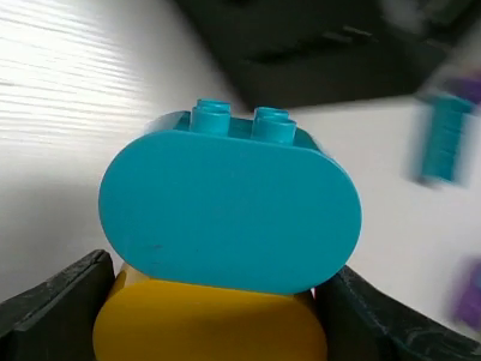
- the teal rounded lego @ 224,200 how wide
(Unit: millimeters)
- 43 mm
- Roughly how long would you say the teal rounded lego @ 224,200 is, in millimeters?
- 61 mm
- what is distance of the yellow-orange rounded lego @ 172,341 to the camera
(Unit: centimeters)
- 12.3 cm
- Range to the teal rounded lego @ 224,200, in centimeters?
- 11.1 cm
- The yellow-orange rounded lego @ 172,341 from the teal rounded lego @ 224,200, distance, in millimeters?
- 41 mm
